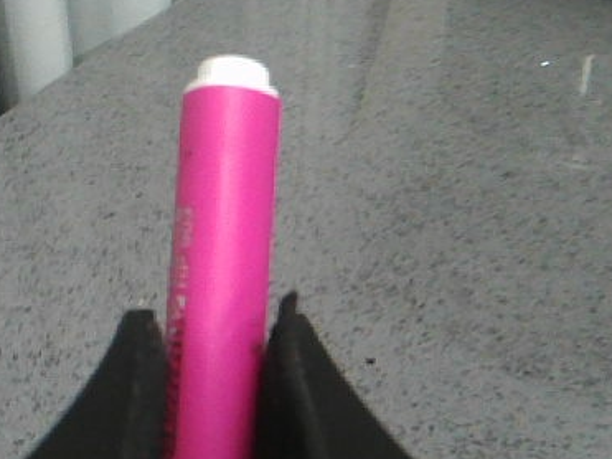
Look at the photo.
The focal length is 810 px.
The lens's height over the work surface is 24.5 cm.
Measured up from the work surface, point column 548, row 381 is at 0.0 cm.
